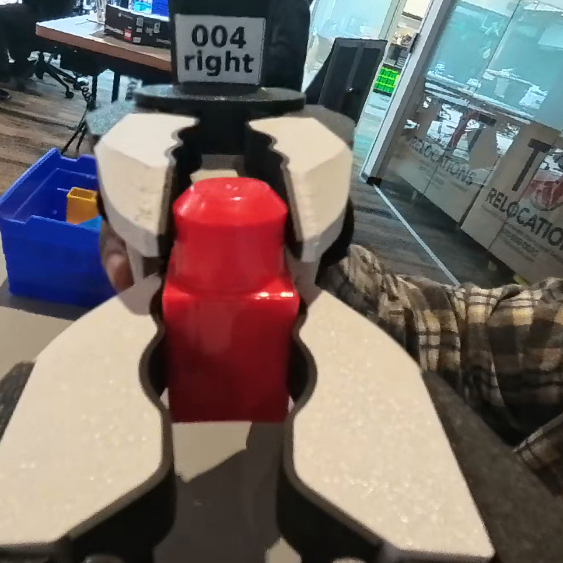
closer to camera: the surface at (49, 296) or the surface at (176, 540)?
The surface at (176, 540).
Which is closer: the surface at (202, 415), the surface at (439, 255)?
The surface at (202, 415).
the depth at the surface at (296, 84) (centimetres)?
~192 cm.
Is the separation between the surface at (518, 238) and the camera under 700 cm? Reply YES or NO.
YES.
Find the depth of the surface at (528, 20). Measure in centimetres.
~303 cm.
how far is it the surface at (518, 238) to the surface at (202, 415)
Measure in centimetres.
~305 cm.
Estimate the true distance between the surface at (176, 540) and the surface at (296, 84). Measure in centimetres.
~186 cm.
